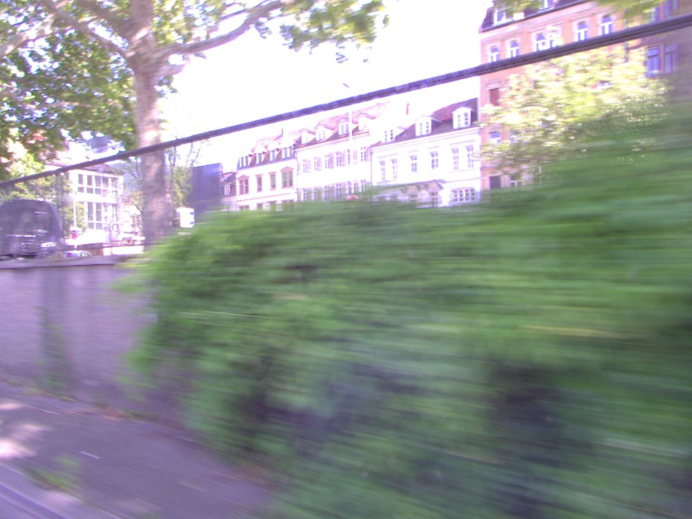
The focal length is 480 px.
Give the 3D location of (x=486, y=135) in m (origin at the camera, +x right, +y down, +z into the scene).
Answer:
(0.82, -0.69, 2.79)

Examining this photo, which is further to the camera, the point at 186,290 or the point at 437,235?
the point at 186,290

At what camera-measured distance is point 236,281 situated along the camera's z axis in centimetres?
326

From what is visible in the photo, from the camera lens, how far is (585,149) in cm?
237

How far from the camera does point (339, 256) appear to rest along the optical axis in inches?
113

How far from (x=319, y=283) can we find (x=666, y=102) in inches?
79.9

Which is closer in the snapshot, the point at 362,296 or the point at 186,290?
the point at 362,296

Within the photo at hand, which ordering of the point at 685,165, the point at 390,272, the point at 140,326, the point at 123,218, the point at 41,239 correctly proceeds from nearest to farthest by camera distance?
the point at 685,165 → the point at 390,272 → the point at 140,326 → the point at 123,218 → the point at 41,239

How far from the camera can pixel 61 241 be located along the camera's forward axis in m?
5.73

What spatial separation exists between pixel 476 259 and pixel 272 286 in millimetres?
1277

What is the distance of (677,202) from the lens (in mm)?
1947

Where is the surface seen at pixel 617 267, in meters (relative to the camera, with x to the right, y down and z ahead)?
(1.14, 0.03, 1.97)

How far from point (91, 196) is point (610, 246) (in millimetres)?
5121

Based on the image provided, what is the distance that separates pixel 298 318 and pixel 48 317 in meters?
4.07

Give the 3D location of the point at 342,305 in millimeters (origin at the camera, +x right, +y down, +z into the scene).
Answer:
(-15, 242, 2648)

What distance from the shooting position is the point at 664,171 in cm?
213

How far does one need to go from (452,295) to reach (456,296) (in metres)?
0.05

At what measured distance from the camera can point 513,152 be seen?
289 cm

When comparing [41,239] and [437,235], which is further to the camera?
[41,239]

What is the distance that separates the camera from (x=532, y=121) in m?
2.71

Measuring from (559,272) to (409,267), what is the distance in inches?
31.3

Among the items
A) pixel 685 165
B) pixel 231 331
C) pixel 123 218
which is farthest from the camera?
pixel 123 218

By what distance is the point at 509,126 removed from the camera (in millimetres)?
2751
